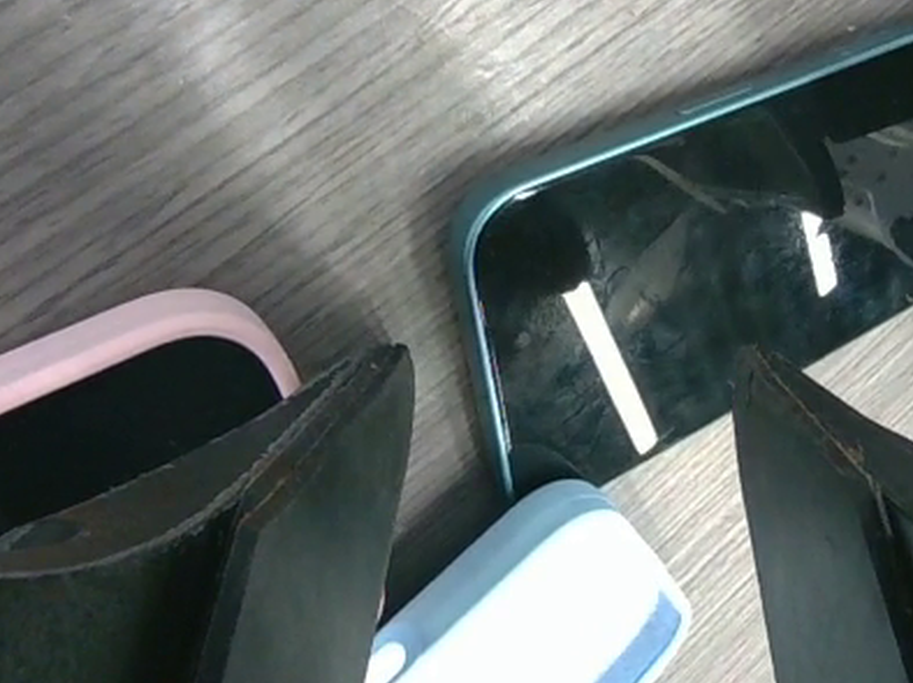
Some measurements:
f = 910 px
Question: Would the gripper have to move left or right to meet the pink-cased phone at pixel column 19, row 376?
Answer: Left

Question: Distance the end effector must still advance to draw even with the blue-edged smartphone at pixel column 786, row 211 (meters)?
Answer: 0.043 m

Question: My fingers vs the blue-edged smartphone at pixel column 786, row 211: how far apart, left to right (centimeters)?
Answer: Right by 4.4 cm

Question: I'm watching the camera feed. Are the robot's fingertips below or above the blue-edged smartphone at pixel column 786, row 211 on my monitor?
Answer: Below

